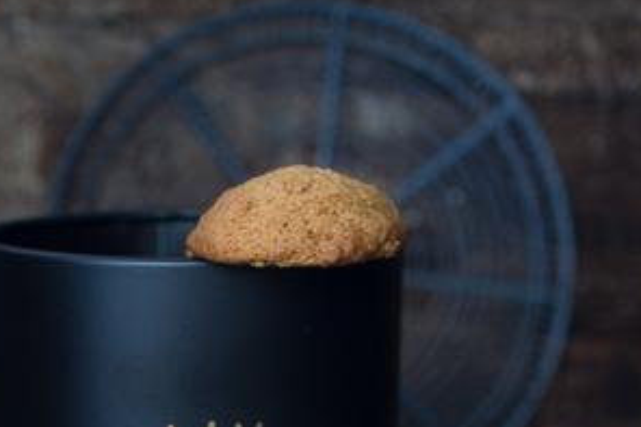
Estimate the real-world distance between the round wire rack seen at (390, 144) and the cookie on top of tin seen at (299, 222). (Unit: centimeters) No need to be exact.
Best guess: 28 cm.
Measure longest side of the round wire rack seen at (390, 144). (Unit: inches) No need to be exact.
7 in or so.
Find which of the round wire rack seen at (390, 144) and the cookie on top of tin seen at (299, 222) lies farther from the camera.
The round wire rack, by depth.
